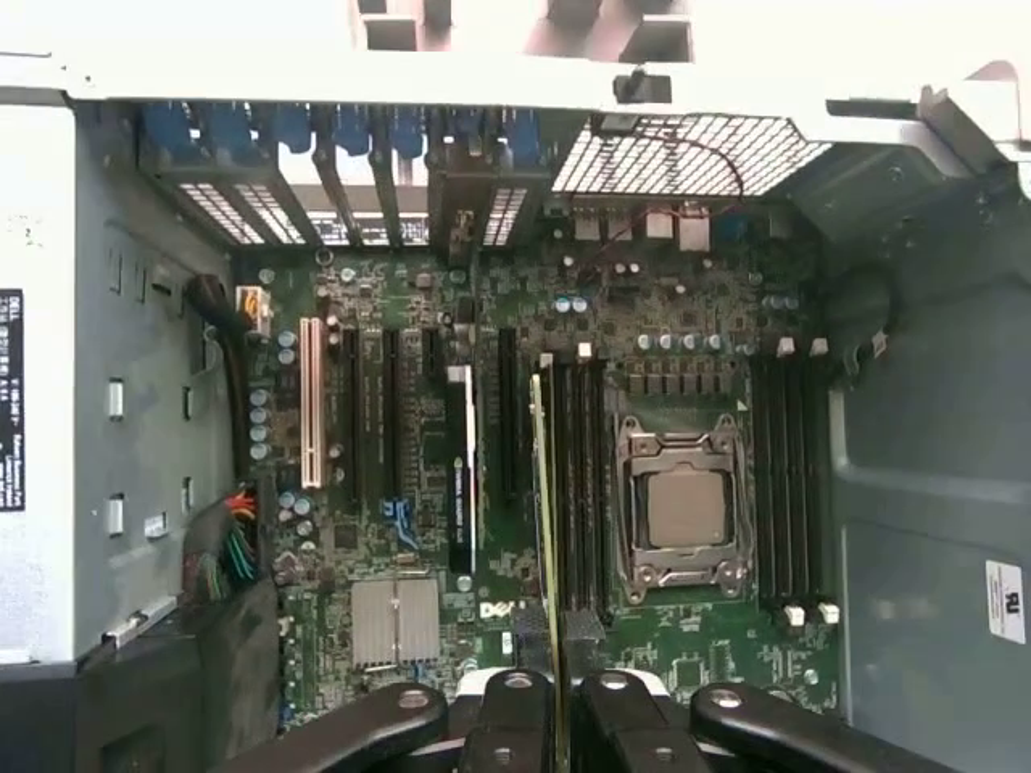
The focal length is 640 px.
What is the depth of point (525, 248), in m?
0.35
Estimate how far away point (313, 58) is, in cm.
19.1
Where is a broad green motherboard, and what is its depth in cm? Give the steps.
Pixel: (646, 334)
Edge pixels: (278, 492), (816, 469)
Apparent size = √((816 - 278)² + (492 - 469)²) = 538 px
Actual size ≈ 29.6 cm
Depth = focal length × actual size / apparent size = 640 × 29.6 / 538 = 35.2 cm
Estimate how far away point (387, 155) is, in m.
0.23
